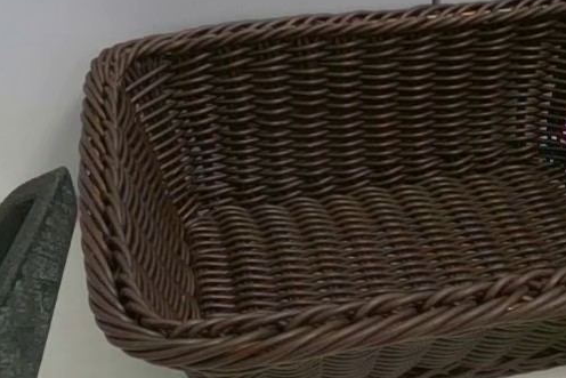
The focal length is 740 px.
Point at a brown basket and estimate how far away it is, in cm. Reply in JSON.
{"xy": [358, 169], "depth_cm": 42.3}
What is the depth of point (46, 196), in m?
0.11
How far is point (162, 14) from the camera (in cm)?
37.1
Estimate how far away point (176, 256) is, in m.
0.36
